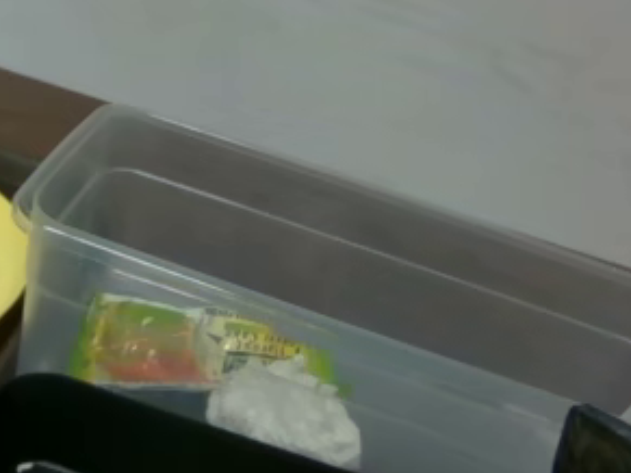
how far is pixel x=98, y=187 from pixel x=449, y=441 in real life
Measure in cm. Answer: 18.8 cm
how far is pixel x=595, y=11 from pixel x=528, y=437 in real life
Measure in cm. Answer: 40.0 cm
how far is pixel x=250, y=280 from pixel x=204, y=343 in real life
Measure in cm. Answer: 10.2 cm
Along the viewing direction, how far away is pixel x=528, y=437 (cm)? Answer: 28.0 cm
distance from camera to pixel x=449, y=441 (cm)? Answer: 28.9 cm
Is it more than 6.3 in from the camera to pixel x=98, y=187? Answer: yes
